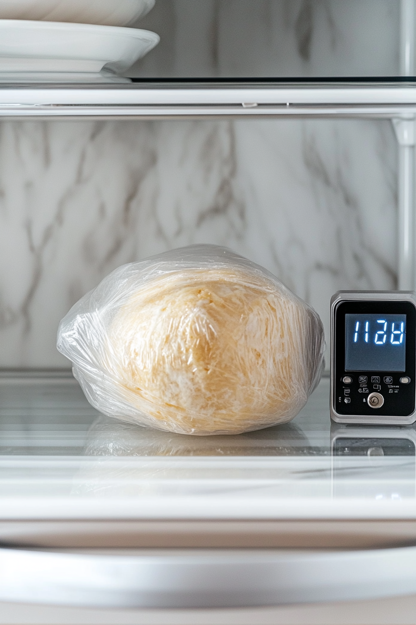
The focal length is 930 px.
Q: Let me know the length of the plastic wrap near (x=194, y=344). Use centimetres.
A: Around 17.7 centimetres long.
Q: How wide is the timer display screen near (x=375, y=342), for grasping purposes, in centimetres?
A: About 4.2 centimetres across.
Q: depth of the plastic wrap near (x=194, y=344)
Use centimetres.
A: Around 60.3 centimetres.
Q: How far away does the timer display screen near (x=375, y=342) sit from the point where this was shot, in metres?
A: About 0.648 metres.
